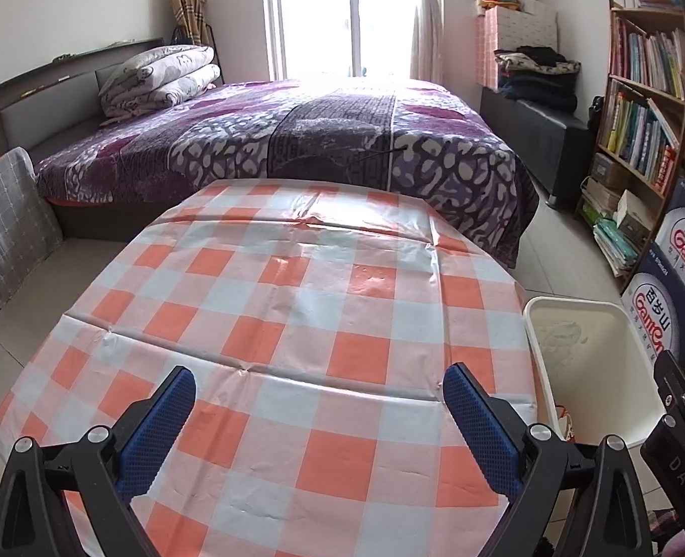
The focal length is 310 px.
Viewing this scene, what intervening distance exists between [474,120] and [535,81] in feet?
3.769

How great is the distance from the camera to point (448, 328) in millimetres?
325

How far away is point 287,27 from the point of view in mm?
1995

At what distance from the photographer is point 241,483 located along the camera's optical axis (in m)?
0.200

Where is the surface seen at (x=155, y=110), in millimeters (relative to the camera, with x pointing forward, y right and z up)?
(1305, -1022, 952)

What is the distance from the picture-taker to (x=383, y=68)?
2.172m

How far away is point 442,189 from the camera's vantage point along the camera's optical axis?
58.0 centimetres

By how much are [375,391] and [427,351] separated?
0.070 m

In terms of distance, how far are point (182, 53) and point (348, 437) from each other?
2090mm

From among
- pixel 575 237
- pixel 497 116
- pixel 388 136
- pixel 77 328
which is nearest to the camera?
pixel 77 328

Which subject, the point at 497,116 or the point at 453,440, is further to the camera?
the point at 497,116

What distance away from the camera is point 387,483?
0.205 meters

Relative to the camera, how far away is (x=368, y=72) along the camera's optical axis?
87.77 inches

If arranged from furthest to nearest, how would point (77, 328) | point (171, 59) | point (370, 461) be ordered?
point (171, 59) → point (77, 328) → point (370, 461)

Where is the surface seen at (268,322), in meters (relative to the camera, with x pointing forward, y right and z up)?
(0.331, -0.081, -0.049)

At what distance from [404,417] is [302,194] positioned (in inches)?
16.71

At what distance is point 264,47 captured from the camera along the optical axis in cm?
207.8

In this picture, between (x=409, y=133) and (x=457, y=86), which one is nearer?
(x=409, y=133)

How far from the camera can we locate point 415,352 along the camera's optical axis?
0.996 feet

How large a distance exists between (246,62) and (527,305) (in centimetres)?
288.6

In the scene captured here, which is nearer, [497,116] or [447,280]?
[447,280]

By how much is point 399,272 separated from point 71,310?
0.483m

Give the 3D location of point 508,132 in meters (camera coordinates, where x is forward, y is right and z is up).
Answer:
(1.537, 1.025, 0.880)
